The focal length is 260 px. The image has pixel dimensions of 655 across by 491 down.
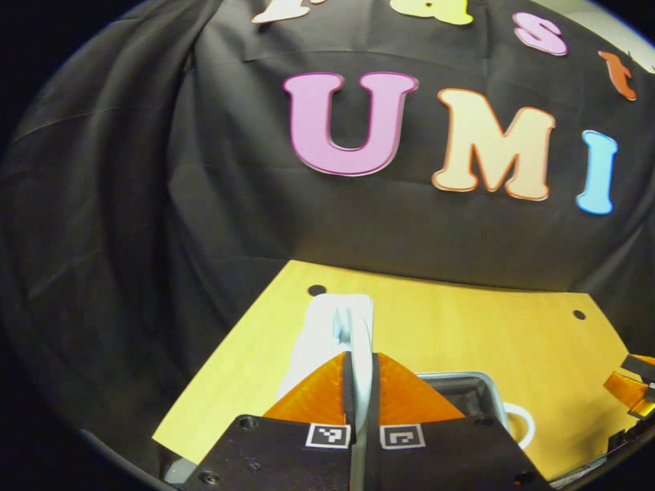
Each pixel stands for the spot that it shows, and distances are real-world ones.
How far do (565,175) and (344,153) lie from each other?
0.575 metres

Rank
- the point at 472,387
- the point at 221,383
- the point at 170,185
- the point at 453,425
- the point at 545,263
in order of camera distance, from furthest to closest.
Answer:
1. the point at 170,185
2. the point at 545,263
3. the point at 221,383
4. the point at 472,387
5. the point at 453,425

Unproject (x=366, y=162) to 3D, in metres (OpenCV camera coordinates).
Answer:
(0.088, -0.223, 0.571)

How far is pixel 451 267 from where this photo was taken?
0.651m

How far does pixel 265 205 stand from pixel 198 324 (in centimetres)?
56.2

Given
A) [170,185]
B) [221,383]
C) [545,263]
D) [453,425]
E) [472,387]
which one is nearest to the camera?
[453,425]

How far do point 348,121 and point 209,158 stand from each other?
44.4 centimetres

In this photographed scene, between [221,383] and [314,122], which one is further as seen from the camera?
[314,122]

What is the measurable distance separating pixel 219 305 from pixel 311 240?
1.562 feet

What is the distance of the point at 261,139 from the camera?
0.618m

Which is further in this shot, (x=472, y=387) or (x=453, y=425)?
(x=472, y=387)

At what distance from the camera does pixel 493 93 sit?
15.27 inches

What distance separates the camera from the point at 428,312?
575mm

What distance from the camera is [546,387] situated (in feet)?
0.982

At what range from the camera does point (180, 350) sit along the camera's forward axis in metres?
0.765

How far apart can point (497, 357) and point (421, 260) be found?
1.184 feet

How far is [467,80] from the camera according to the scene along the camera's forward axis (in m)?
0.394

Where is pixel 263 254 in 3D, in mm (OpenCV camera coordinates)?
(-213, 34, 830)

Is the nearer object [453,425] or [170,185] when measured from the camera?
[453,425]

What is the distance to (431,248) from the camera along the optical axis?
2.100 ft

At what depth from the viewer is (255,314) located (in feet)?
1.971

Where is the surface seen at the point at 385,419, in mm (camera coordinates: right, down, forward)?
(19, 73, 72)

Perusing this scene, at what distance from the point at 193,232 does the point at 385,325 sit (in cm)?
66.1
